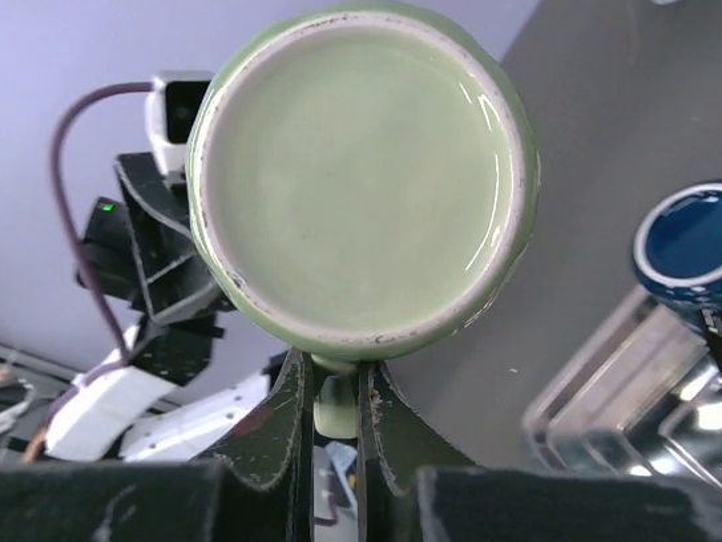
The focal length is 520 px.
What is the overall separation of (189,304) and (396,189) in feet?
0.65

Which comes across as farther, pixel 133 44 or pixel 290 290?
pixel 133 44

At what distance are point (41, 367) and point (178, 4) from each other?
533mm

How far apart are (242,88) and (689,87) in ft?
1.65

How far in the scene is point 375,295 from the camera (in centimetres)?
11.0

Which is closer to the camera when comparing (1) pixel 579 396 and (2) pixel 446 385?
(1) pixel 579 396

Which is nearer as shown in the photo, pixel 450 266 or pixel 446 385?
pixel 450 266

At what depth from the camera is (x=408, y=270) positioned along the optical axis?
10.9cm

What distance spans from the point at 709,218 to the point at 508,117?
0.902 ft

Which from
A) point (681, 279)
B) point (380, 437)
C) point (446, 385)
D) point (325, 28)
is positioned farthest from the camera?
point (446, 385)

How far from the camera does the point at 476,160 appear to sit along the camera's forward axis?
107 mm

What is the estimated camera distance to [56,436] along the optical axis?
49.9 cm

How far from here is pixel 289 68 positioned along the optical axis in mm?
107

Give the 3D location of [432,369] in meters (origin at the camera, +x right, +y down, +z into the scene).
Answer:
(0.080, 0.110, 0.575)

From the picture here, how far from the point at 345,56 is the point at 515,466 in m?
0.41

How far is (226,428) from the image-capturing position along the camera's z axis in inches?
20.47

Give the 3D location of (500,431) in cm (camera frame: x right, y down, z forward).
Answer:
(12.6, 14.5, 46.5)

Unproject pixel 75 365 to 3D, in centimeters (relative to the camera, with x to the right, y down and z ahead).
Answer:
(-42.7, 14.2, 76.4)

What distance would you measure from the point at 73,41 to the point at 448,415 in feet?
2.00

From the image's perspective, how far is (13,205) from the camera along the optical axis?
66.3 cm

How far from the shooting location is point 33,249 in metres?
0.69

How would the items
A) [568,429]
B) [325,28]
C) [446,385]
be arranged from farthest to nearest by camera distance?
[446,385] > [568,429] > [325,28]

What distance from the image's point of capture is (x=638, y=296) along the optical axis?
1.362ft
